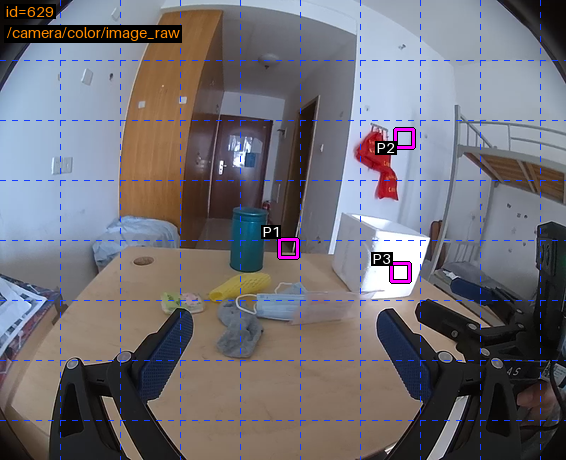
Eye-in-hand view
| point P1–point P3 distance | 250 cm. |
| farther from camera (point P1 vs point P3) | Point P1. |
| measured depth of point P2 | 167 cm. |
